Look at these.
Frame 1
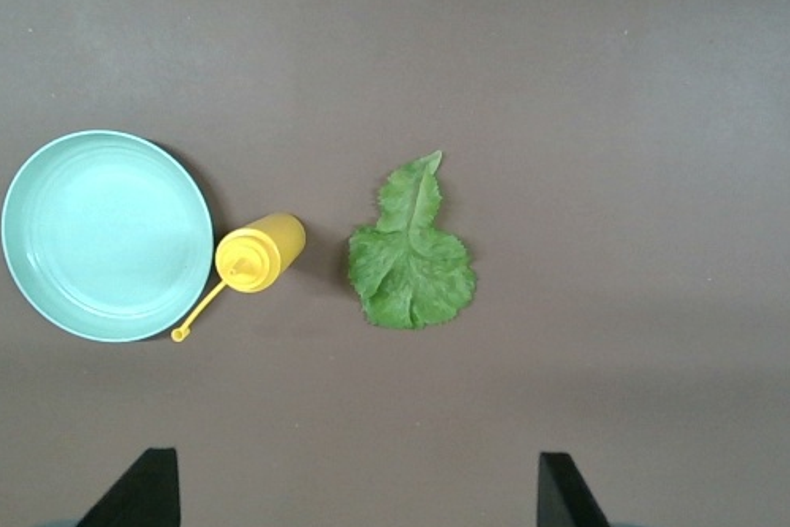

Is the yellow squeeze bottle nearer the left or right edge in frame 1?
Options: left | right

left

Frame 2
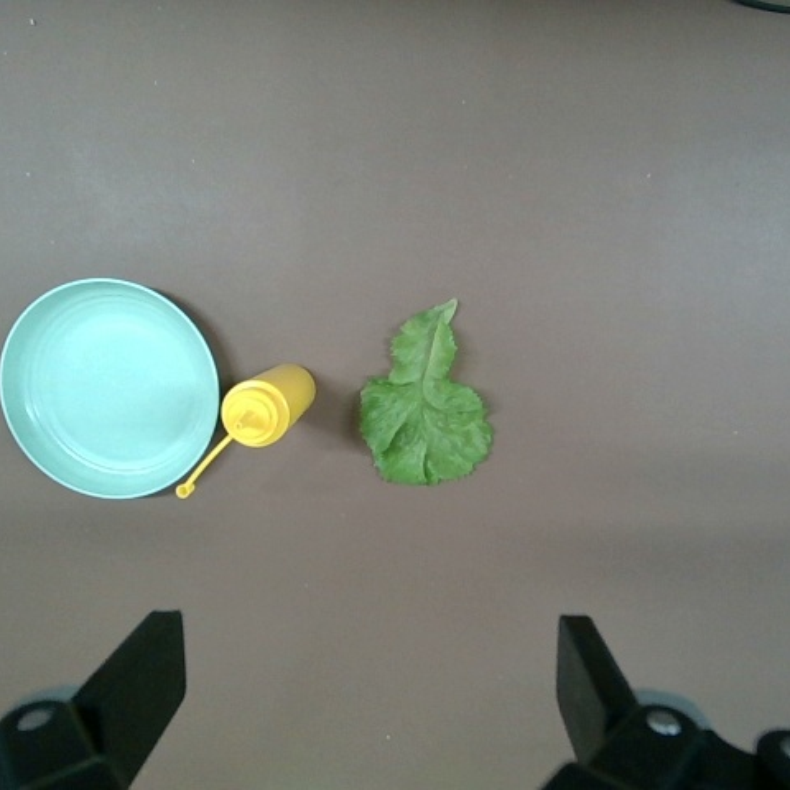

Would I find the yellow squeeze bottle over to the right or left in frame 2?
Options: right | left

left

